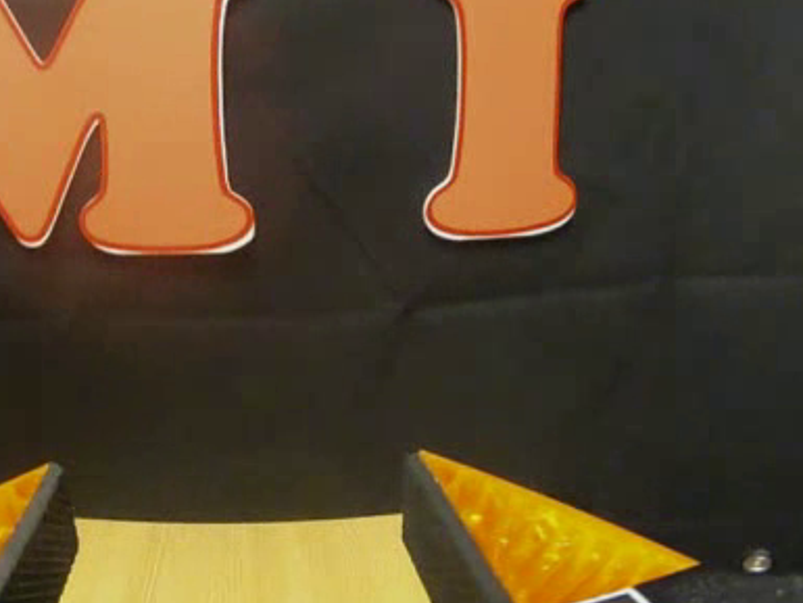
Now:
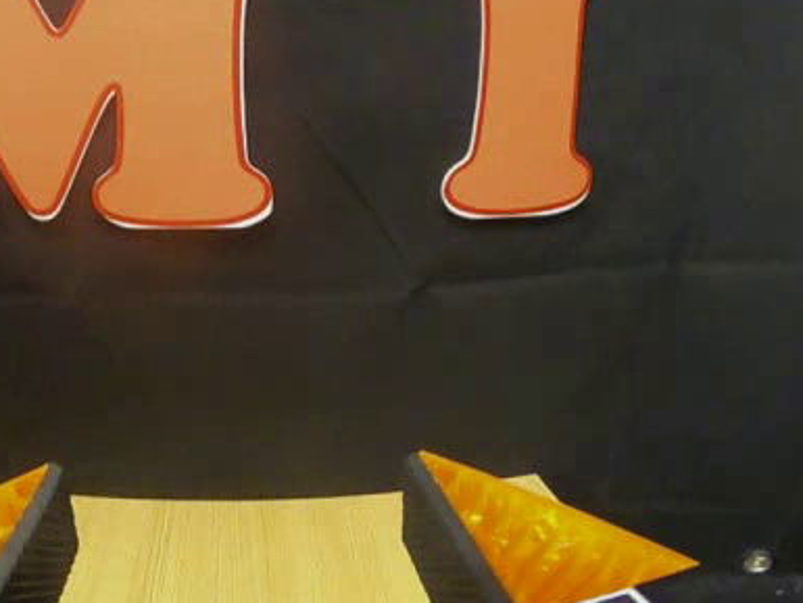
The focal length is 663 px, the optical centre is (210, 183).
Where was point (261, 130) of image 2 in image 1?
[242, 156]
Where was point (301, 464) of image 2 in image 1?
[294, 485]
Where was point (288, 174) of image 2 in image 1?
[270, 199]
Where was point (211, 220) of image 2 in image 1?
[195, 245]
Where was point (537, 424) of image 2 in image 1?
[531, 443]
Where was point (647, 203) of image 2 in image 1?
[635, 220]
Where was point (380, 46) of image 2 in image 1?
[357, 71]
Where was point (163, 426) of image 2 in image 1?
[155, 448]
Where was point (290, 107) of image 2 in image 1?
[271, 133]
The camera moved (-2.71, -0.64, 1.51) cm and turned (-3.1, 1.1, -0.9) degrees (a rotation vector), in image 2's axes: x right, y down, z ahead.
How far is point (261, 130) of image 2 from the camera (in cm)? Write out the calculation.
Match in image 1: (242, 156)
Lens distortion: small
With the camera's turn undone = (242, 156) rotated by (3.1, -1.1, 0.9) degrees = (230, 120)
Parallax in x = 230 - 261 = -31 px
Pixels from centre = 230 - 210 = 20 px
Depth = (focal length * move right - pixels from centre * move ahead) / parallax = (663 * (-2.71) - 20 * 1.51) / (-31) = (-1796.73 - 30.2) / (-31) = -1826.93 / (-31) = 58.9 cm
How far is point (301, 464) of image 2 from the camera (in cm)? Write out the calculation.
Match in image 1: (294, 485)
Lens distortion: too large to triangulate
Depth ~ 67.6 cm
